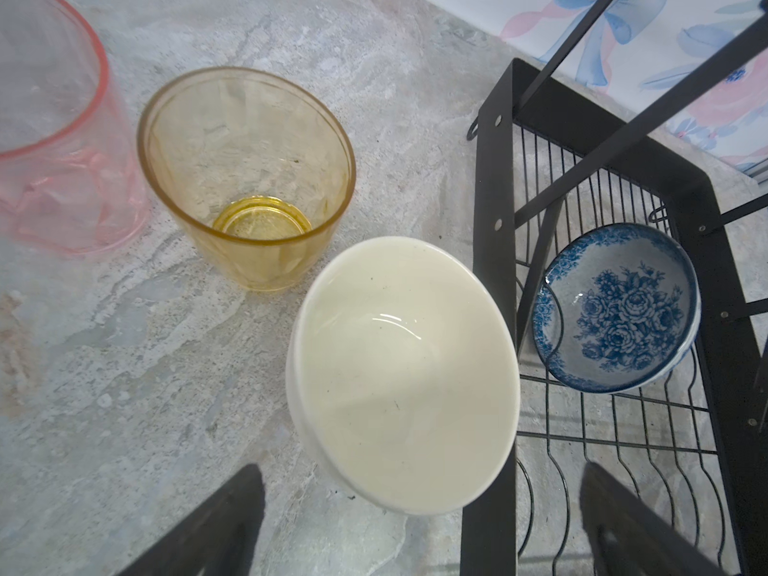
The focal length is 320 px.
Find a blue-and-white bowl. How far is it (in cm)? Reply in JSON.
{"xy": [616, 309], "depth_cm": 26.5}
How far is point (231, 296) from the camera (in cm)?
20.1
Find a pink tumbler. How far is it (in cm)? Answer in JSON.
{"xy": [44, 150], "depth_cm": 10.9}
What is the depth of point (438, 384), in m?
0.19
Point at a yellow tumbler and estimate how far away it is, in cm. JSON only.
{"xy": [247, 179], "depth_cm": 22.5}
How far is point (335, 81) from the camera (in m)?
0.28
